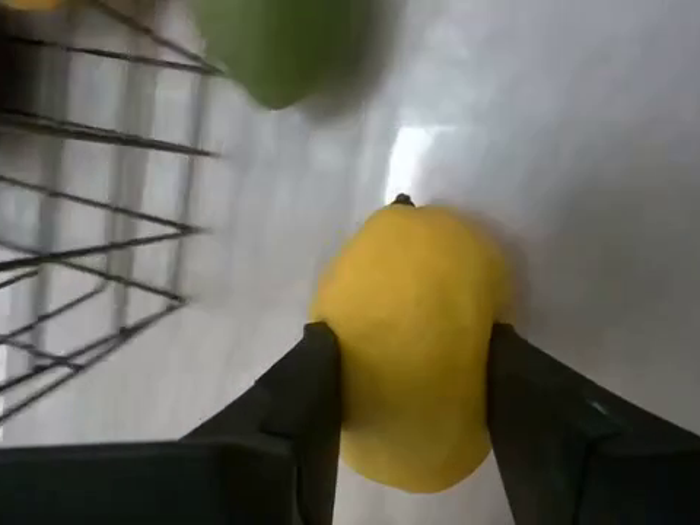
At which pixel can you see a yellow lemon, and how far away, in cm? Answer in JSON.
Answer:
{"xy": [407, 350], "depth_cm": 8.9}

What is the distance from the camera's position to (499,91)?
12.9 centimetres

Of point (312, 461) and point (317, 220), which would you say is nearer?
point (312, 461)

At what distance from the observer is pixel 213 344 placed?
0.166m

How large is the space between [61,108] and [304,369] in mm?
151

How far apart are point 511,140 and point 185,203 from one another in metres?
0.106

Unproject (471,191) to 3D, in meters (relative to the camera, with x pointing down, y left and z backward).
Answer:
(-0.020, -0.035, -0.135)

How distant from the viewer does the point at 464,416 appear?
91 mm

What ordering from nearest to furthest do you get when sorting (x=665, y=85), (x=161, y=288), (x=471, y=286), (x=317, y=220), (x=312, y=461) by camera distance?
(x=312, y=461) < (x=471, y=286) < (x=665, y=85) < (x=317, y=220) < (x=161, y=288)

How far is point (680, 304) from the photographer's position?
0.122 metres

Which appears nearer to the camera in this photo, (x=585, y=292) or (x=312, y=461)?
(x=312, y=461)

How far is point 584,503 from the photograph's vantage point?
0.196 ft

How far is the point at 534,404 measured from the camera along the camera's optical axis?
0.073 meters

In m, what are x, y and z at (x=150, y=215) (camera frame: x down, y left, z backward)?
(-0.016, 0.069, -0.167)

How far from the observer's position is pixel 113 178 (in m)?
0.170

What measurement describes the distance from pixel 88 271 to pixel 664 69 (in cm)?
19.4

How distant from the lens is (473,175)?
13.4cm
